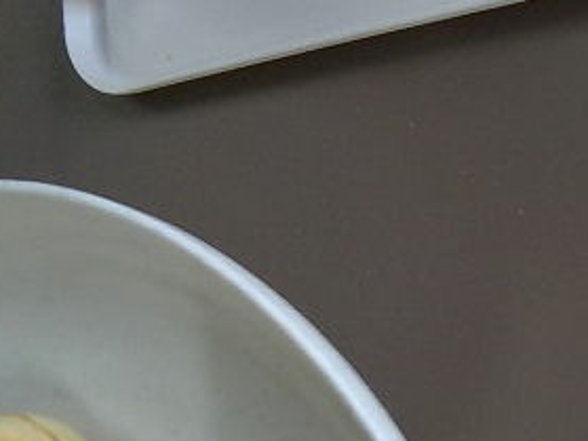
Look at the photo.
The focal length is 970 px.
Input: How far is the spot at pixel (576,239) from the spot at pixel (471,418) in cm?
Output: Roughly 8.0 cm.
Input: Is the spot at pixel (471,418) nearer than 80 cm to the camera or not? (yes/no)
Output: Yes.
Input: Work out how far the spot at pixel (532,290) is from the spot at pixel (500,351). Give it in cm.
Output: Roughly 2.6 cm.
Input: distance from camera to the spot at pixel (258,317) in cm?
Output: Roughly 16.9 cm.
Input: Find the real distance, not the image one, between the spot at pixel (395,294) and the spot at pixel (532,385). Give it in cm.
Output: Roughly 6.8 cm.
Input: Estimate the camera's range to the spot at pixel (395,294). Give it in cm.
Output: Roughly 38.8 cm.
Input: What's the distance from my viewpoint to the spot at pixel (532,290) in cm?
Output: Roughly 35.6 cm.
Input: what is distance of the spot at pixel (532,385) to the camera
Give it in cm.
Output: Roughly 35.3 cm.
